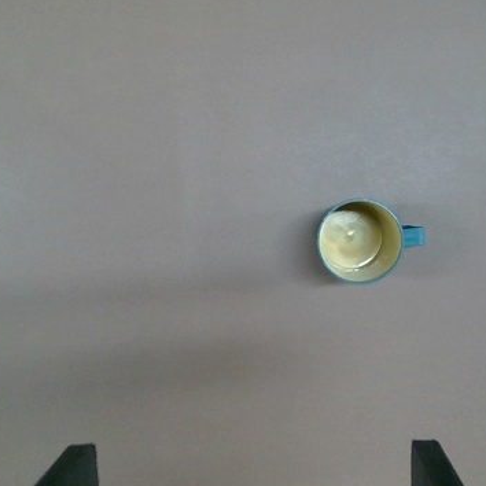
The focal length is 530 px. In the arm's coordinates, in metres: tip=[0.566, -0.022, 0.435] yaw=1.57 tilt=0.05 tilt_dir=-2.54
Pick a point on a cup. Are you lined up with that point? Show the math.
Cup: at (360, 242)
Where the gripper would land: (289, 282)
Gap right in the picture ≈ 0.079 m
Gap up in the picture ≈ 0.045 m
Picture right, in the arm's axes = (cos(yaw), sin(yaw)) = (cos(1.57), sin(1.57)) = (0.001, 1.000)
Picture up, in the arm's axes = (-sin(yaw), cos(yaw)) = (-1.000, 0.001)
Move = gap right * picture right + gap up * picture up = 0.079 * (0.001, 1.000) + 0.045 * (-1.000, 0.001) = (-0.045, 0.079) m
New position = tip + move = (0.566, -0.022) + (-0.045, 0.079) = (0.521, 0.057) m
Distance to move = sqrt((-0.045)^2 + 0.079^2) = 0.091 m
Lined up (within 0.02 m)? 0.091 >= 0.02, so no
